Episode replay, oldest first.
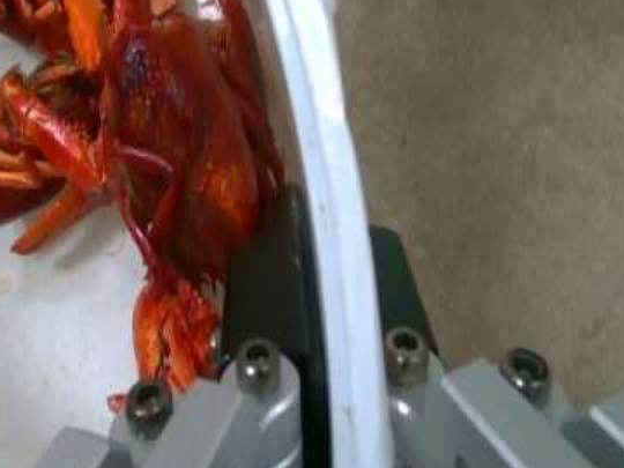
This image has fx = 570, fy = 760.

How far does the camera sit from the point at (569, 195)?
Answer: Around 69.0 cm.
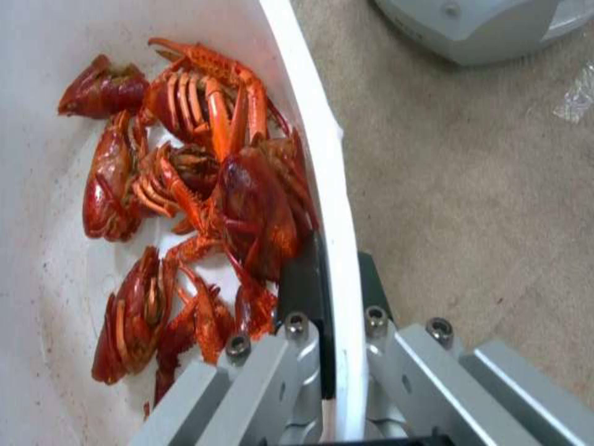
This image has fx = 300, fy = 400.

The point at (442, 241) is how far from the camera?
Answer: Around 67.3 cm.
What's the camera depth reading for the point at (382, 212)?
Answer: Around 72.2 cm.
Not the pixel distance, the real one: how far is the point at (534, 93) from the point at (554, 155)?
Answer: Around 10.3 cm.
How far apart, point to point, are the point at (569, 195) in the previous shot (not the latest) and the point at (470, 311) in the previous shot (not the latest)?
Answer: Around 15.3 cm.
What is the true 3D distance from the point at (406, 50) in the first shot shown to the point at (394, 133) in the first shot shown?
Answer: Around 8.2 cm.
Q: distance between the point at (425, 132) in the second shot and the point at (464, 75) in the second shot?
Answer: Around 12.3 cm.
